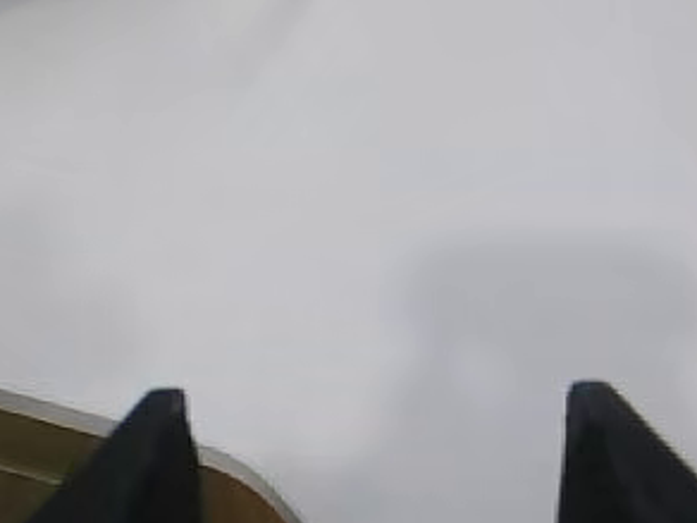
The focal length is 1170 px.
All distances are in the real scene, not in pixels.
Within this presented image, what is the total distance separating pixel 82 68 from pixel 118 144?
4.2 cm

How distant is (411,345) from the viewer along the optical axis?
1.321 feet

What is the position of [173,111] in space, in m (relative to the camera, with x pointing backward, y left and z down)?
(-0.455, 0.068, -0.059)

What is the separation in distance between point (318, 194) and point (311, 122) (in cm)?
3.4

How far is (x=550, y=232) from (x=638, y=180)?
0.043 meters

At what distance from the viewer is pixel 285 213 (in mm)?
431

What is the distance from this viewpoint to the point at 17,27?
47.7cm

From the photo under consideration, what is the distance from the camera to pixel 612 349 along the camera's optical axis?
1.321 ft

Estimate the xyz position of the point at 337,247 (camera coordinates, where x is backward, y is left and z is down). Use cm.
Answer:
(-42.3, 0.4, -0.5)

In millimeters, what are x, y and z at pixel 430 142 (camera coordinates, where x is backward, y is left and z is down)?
(-449, -32, -46)

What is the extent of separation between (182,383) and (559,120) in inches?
7.05

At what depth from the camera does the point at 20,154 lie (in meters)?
0.444

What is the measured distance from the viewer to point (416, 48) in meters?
0.474

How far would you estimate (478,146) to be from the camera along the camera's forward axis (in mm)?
448

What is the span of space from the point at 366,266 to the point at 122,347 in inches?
3.51

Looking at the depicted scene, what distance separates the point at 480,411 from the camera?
0.390 m

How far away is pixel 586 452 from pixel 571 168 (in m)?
0.349

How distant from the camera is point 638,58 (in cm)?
47.3
